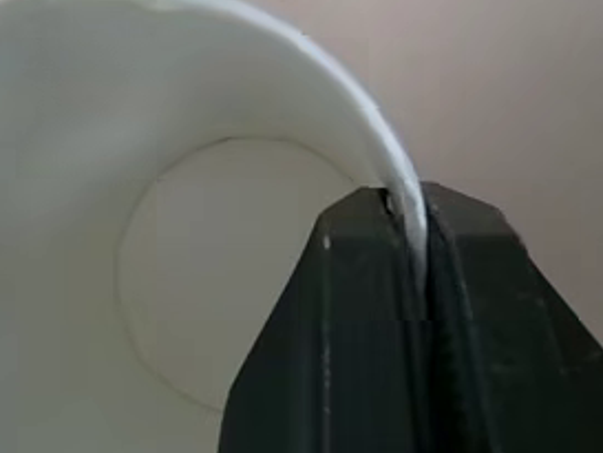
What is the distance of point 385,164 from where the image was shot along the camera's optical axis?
0.272 feet

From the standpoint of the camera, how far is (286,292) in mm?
76

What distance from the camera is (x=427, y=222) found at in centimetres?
7.9

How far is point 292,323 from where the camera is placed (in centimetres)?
7.1

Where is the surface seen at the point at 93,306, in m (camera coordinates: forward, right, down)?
(0.140, -0.033, 0.013)

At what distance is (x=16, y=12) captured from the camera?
0.08 metres

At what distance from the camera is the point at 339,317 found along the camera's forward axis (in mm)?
70

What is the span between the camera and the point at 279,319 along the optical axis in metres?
0.07

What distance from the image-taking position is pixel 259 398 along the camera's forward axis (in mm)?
67

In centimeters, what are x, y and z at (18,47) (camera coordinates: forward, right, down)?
(9.1, -3.0, -1.9)

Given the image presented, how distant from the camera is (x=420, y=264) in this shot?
7.7 cm

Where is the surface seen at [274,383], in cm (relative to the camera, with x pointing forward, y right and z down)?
(6.7, -0.2, 1.2)
